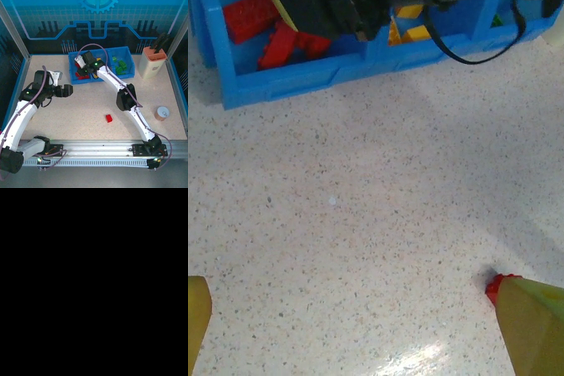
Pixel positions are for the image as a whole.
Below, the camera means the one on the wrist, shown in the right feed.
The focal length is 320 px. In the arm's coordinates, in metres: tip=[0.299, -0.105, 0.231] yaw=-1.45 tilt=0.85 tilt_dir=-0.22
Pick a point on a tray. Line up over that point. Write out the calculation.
Tray: at (290, 71)
Where the gripper would land: (264, 285)
Gap right in the image ≈ 0.000 m
Gap up in the image ≈ 0.190 m
Image right, in the arm's axes = (cos(yaw), sin(yaw)) = (cos(-1.45), sin(-1.45)) = (0.121, -0.993)
Image up, in the arm's axes = (-sin(yaw), cos(yaw)) = (0.993, 0.121)
Move = gap right × image right + gap up × image up = 0.000 × (0.121, -0.993) + 0.190 × (0.993, 0.121) = (0.189, 0.023) m
Goal = tip + move = (0.299, -0.105) + (0.189, 0.023) = (0.488, -0.082) m
Length of the move = √(0.189² + 0.023²) = 0.190 m
Lined up before moving (within 0.02 m)? 0.190 ≥ 0.02, so no
